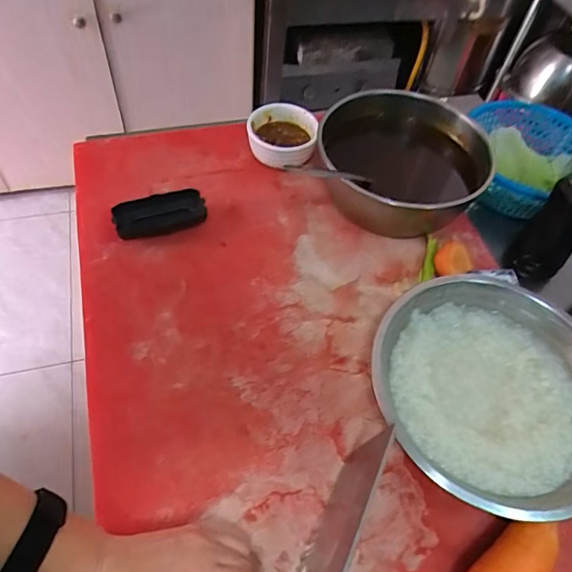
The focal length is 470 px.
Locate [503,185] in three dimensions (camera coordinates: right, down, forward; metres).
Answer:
(0.284, -0.132, 0.614)

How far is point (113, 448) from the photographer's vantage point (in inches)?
17.38

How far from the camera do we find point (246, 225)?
1.964ft

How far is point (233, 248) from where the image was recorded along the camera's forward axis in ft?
1.899

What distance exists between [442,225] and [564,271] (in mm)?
199

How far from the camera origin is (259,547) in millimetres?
405

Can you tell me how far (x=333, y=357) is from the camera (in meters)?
0.513

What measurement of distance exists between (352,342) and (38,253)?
1.309m

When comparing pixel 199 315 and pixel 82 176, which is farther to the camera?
pixel 82 176

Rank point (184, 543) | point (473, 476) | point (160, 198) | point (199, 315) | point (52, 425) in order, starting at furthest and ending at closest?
point (52, 425), point (160, 198), point (199, 315), point (473, 476), point (184, 543)

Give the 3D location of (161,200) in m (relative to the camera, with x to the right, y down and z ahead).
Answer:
(-0.158, -0.108, 0.595)

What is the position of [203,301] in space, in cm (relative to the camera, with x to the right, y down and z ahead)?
(-9.5, 1.8, 53.7)

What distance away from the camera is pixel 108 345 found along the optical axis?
0.499 meters

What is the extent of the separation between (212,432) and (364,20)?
4.461ft

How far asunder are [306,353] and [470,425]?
6.94 inches

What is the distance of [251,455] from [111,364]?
0.573 ft

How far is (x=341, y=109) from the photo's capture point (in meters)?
0.639

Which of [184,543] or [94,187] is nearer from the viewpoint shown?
[184,543]

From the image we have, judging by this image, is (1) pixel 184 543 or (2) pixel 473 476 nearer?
(1) pixel 184 543

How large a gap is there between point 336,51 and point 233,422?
1250 millimetres

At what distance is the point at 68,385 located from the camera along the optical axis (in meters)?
1.258

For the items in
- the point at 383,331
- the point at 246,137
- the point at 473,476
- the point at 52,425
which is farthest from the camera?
the point at 52,425

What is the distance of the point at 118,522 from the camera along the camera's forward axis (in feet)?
1.336
